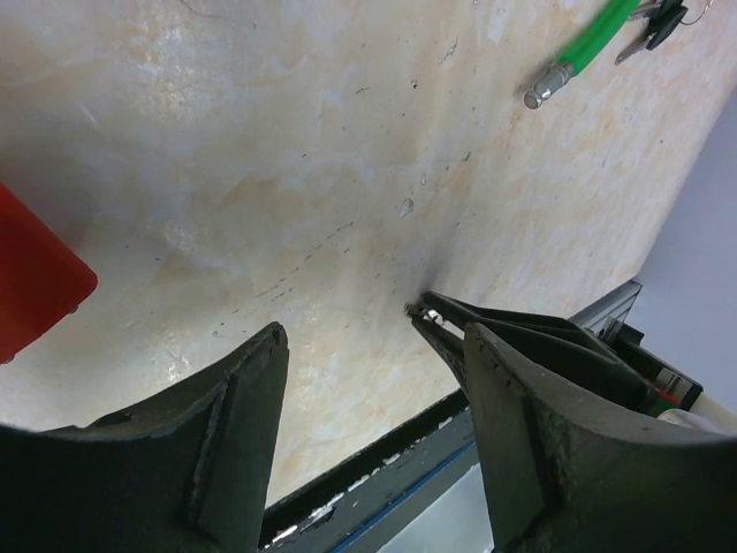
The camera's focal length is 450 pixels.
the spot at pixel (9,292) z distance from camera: 9 cm
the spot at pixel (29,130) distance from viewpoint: 10 cm
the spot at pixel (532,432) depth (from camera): 8 cm
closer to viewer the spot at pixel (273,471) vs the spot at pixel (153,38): The spot at pixel (153,38)
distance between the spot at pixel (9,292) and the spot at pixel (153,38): 6 cm
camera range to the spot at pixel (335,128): 15 cm
